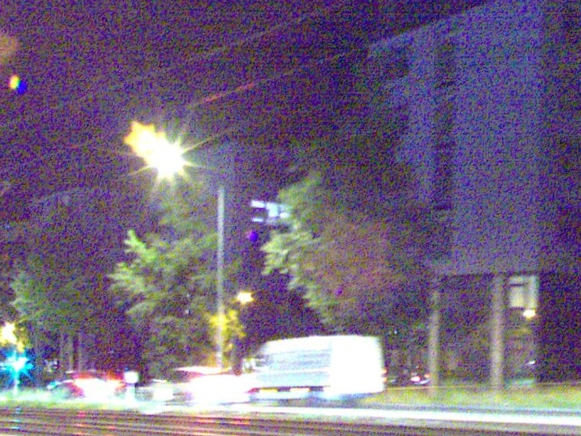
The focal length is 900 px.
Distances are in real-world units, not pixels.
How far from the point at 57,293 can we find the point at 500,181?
3294 cm

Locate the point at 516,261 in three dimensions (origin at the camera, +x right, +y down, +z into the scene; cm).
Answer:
(1155, 206, 4503)

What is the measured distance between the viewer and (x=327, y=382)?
33.2m

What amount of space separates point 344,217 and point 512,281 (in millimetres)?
14432

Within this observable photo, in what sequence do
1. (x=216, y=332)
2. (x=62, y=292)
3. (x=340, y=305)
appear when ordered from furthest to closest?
(x=62, y=292) → (x=216, y=332) → (x=340, y=305)

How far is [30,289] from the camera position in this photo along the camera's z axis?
61.1m

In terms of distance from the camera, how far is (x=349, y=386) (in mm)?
32228

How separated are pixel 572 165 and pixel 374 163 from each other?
13.2m

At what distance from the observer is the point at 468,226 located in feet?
158

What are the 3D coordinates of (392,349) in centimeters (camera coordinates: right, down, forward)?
(379, 470, 3308)

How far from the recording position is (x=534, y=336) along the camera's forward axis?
145 feet

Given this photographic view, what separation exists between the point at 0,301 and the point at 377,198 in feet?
148

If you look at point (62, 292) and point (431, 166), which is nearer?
point (431, 166)

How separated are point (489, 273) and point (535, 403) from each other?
18.0 m

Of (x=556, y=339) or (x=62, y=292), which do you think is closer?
(x=556, y=339)

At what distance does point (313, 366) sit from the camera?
34.1m

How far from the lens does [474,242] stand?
47817mm

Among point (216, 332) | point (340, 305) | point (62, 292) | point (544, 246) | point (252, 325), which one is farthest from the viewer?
point (252, 325)

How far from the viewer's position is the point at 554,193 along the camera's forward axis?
148 feet

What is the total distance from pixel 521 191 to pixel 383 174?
462 inches

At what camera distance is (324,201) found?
3662cm

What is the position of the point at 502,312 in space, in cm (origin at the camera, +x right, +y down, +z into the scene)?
(1117, 472, 4634)
